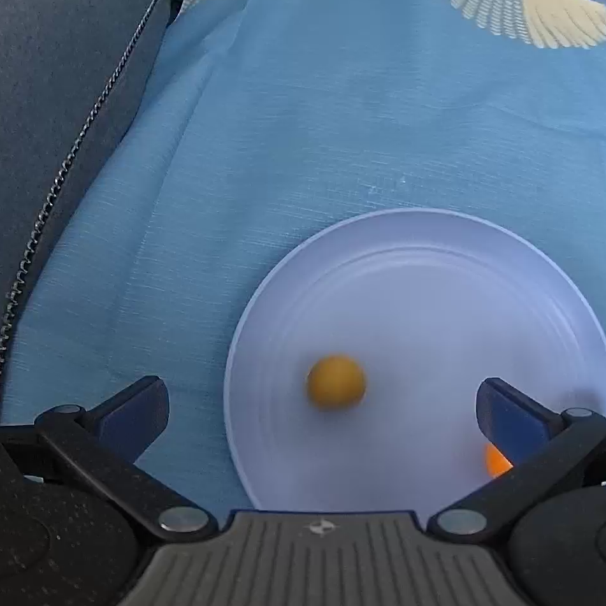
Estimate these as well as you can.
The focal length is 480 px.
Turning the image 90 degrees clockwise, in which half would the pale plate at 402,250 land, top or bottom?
bottom
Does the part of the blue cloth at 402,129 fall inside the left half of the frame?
no
